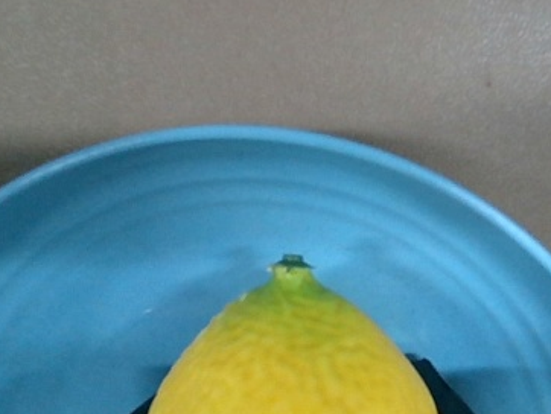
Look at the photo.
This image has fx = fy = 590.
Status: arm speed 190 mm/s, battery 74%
Input: Could you work out the distance between the lemon at column 289, row 411 and the surface at column 172, row 32?
Output: 10.0 cm
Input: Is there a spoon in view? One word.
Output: No
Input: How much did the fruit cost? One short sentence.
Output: I can't tell its price from a photo.
Input: depth from camera for the surface at column 420, row 163
Output: 15.0 cm
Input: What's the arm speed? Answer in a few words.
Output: 190 mm/s
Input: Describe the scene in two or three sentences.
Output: A yellow lemon with a greenish stem end sits at the bottom of the view, over a round blue plate. The plate rests on a plain grey-brown surface. Dark parts, probably the gripper's, show on either side of the lemon.
Input: How far back from the lens is the surface at column 346, row 87?
Output: 14.9 cm
